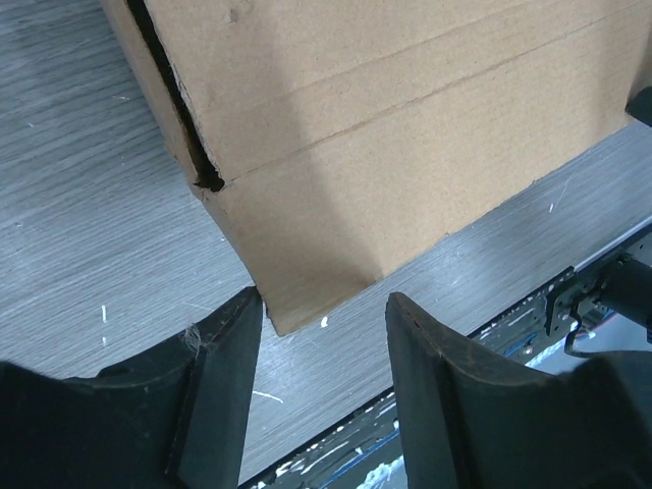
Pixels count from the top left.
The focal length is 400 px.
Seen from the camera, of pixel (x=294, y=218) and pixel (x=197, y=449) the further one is pixel (x=294, y=218).
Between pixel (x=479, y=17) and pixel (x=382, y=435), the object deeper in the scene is pixel (x=382, y=435).
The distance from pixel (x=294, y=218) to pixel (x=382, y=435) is 330mm.
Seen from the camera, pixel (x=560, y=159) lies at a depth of 183mm.
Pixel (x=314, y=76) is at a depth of 111mm.
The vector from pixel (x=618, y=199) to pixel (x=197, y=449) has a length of 479mm.
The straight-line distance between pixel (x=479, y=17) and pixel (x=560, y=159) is 85mm.
